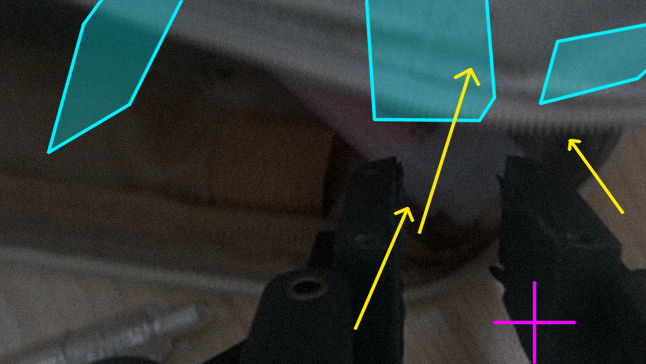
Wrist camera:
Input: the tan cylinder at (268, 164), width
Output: Probably around 1.7 cm.
